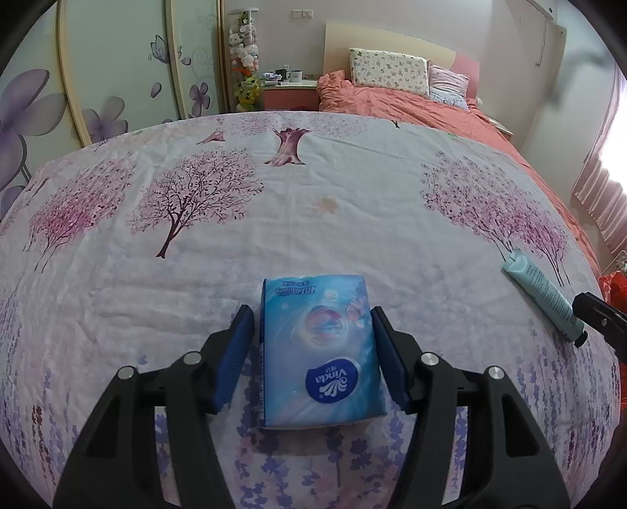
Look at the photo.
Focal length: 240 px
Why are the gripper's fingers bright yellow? They aren't; they're black.
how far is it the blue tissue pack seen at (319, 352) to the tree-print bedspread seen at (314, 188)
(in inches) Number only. 5.6
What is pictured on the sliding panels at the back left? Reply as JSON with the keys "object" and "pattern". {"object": "sliding panels", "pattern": "purple flowers and a butterfly"}
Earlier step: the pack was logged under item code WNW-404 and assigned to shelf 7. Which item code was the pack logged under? WNW-404
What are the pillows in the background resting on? The pillows are resting on the bed, by its headboard.
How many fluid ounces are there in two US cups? 16 fluid ounces
